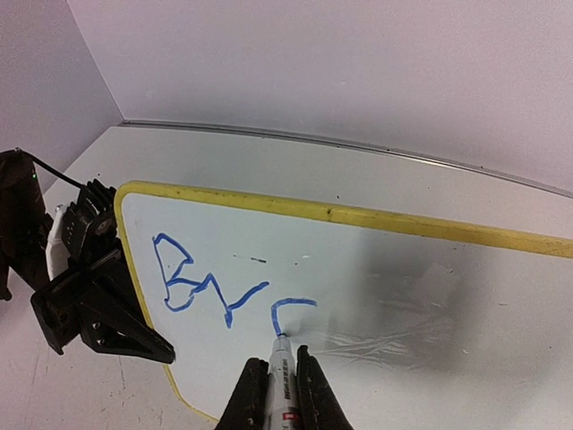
Q: How far does pixel (190, 96) lie from the point of view of this shot? Roughly is fine. Don't use digits.
A: Five hundred eighty-four millimetres
Q: Has pixel (126, 282) got more than 300 millimetres of space between it and the camera? Yes or no?
A: No
Q: Depth to pixel (72, 288), please. Roughly is fine. Don't use digits.
A: One hundred eighty-five millimetres
Q: Could you check which is nearer to the camera, pixel (154, 357) or pixel (468, 39)?
A: Pixel (154, 357)
Q: Check which of pixel (503, 75) and pixel (243, 399) is farther from the camera.
A: Pixel (503, 75)
